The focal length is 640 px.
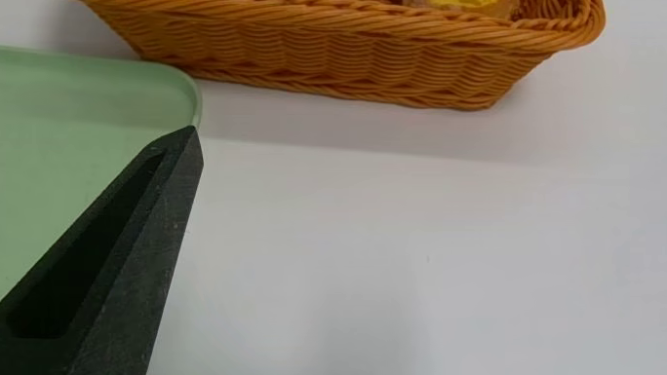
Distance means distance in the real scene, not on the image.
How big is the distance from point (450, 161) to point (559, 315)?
109 mm

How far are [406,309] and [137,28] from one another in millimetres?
205

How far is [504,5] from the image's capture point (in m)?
0.385

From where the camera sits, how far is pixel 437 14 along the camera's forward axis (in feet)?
1.019

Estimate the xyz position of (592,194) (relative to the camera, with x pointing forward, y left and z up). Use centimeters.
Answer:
(36.1, -15.2, -0.4)

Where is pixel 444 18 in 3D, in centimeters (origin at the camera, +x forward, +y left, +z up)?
(31.1, -5.5, 8.4)

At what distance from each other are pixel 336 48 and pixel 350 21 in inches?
1.51

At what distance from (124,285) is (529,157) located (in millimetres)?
320

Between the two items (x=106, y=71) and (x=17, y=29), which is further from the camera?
(x=17, y=29)

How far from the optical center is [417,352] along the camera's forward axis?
29.1 cm

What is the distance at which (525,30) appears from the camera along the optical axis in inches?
12.11

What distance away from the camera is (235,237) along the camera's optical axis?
32.5 centimetres

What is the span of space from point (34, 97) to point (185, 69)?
85mm

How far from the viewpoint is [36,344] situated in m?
0.082

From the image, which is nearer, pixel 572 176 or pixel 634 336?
pixel 634 336

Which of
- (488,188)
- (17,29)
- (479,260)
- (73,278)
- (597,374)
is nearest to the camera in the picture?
(73,278)

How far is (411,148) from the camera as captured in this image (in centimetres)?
37.4

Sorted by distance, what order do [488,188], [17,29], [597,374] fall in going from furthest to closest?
[17,29] > [488,188] > [597,374]

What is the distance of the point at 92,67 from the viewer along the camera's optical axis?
0.383 metres

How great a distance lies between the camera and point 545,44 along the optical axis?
1.013ft

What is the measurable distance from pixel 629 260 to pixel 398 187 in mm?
132

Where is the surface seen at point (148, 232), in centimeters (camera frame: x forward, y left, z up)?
(10.5, 2.9, -0.7)

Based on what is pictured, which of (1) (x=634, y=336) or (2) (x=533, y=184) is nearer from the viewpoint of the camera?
(1) (x=634, y=336)
